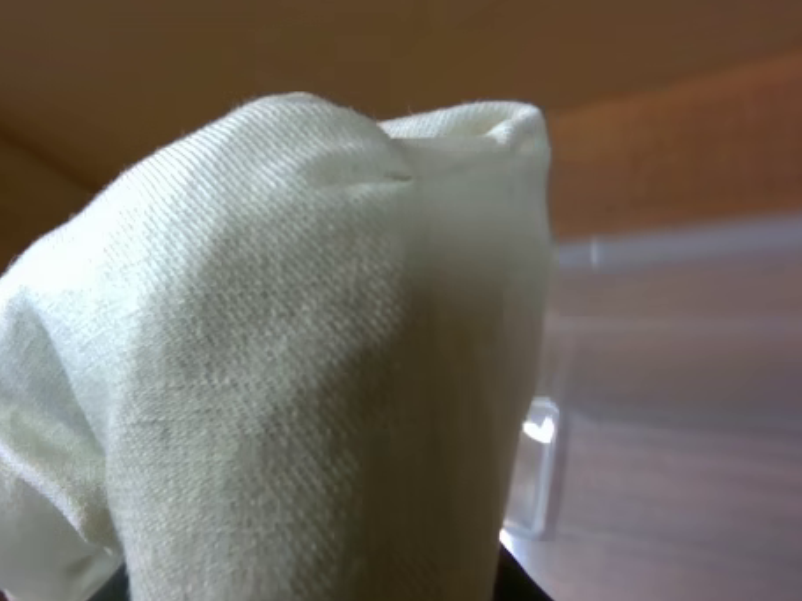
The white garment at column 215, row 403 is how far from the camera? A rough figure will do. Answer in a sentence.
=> The distance from the camera to the white garment at column 215, row 403 comes out to 6 centimeters.
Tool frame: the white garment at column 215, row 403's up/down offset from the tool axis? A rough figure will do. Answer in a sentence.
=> In the end effector frame, the vertical misalignment between the approach axis and the white garment at column 215, row 403 is 3 centimeters up.
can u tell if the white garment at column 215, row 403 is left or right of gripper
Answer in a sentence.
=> With the gripper as reference, the white garment at column 215, row 403 sits to the left.
